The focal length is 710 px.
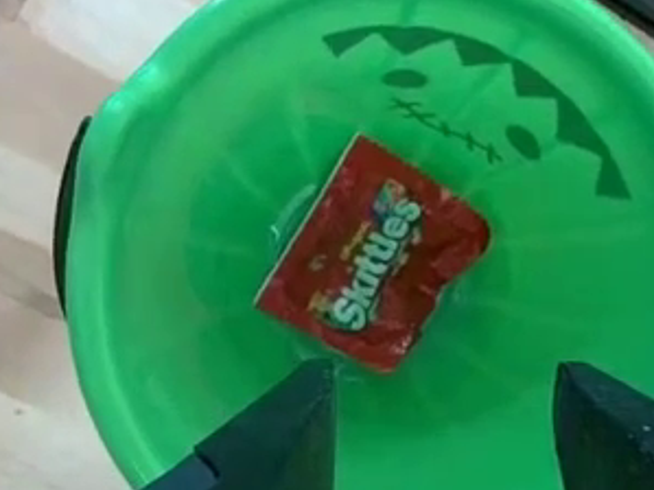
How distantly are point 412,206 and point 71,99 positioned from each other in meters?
0.144

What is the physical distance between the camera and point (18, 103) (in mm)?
300

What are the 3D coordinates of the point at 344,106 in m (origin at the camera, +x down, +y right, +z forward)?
(-0.050, 0.007, 0.265)

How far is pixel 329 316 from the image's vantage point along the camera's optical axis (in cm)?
29.6

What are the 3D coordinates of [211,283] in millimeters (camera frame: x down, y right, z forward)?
(15, -43, 278)

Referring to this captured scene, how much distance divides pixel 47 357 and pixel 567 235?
210 mm

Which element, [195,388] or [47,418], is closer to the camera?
[195,388]

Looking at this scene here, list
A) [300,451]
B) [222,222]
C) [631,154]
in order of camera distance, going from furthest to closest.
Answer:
[222,222]
[631,154]
[300,451]

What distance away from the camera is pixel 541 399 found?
23.6 centimetres

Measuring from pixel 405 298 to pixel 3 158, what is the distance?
171 mm

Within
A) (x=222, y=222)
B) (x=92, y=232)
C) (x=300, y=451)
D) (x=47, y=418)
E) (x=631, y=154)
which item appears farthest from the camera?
(x=47, y=418)

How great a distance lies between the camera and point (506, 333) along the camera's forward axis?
0.275 metres

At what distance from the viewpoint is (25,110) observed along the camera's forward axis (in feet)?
0.985

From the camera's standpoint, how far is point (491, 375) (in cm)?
27.1

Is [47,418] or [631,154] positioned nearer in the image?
[631,154]

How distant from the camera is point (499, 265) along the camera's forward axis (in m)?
0.289

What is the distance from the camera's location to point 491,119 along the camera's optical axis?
0.798 ft

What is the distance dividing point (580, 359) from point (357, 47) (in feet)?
0.406

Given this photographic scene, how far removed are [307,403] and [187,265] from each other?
15.5cm

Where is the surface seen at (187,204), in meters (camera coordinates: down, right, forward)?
(-0.012, -0.042, 0.223)

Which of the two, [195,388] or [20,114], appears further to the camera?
[20,114]

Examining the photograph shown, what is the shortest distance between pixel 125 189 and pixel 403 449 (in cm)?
14.0

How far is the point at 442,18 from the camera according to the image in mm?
195
